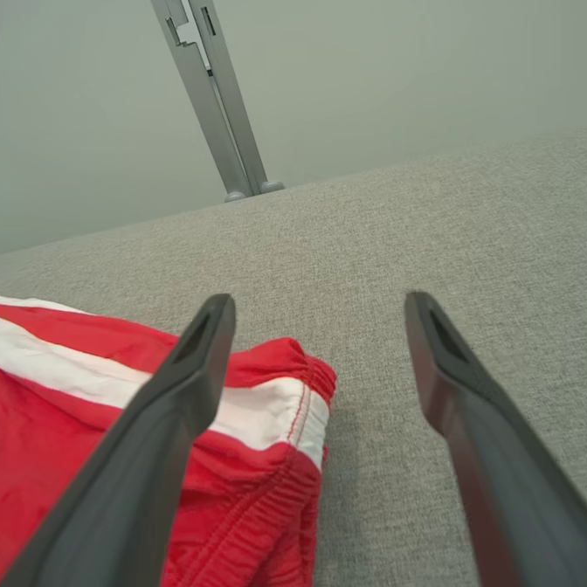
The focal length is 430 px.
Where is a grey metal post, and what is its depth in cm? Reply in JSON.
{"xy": [209, 80], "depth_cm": 58.4}
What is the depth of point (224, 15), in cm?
53.9
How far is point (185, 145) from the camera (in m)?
0.632
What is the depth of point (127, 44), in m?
0.547
